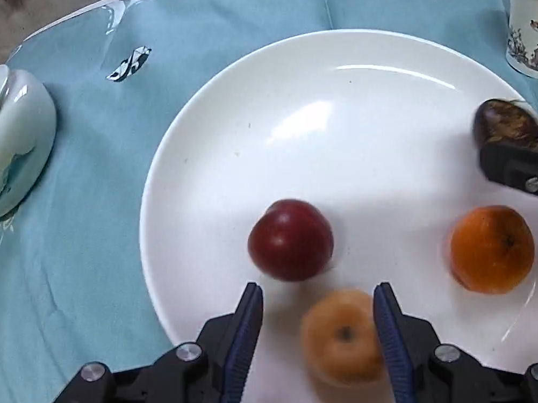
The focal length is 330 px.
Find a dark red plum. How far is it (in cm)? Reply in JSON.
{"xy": [290, 239], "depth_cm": 14.3}
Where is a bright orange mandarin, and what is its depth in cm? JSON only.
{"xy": [490, 248], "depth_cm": 13.7}
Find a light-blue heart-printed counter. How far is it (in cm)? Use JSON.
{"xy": [101, 199], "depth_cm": 19.4}
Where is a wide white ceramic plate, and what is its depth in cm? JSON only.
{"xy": [360, 123], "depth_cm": 20.8}
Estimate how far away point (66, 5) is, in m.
0.60
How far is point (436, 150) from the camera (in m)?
0.20
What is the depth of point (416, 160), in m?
0.20
